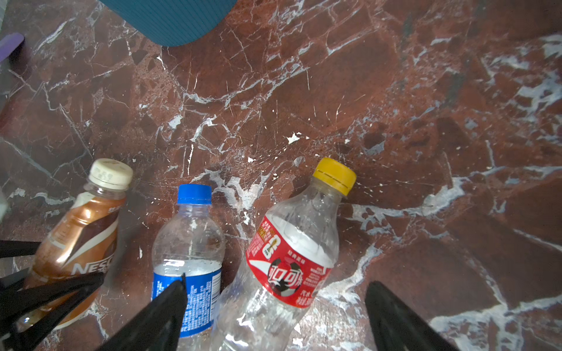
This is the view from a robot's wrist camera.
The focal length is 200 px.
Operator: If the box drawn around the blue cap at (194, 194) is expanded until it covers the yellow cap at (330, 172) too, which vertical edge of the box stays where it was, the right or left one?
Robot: Left
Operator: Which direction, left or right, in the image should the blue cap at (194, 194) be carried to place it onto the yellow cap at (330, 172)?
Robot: Right
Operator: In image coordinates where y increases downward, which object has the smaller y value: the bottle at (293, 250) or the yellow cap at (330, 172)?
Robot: The yellow cap
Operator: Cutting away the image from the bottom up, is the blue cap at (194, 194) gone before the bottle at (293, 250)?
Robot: No
